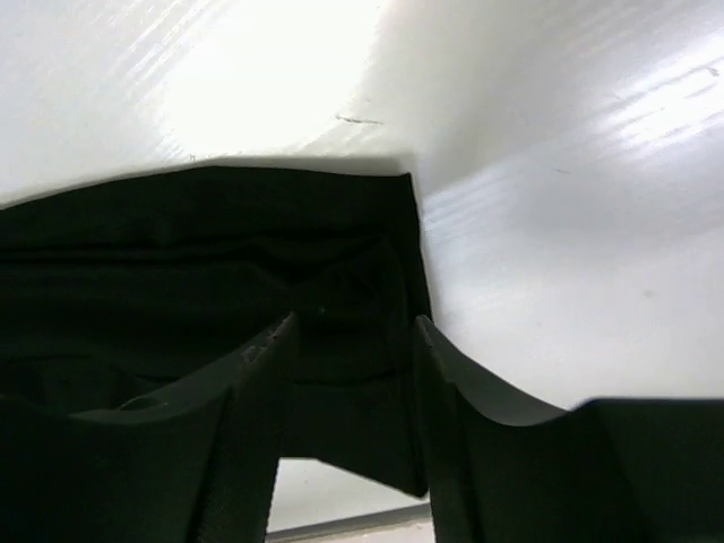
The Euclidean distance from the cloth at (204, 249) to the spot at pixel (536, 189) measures 143 mm.
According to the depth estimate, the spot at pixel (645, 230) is 173 mm from the camera.
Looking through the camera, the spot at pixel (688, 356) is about 205 mm away.
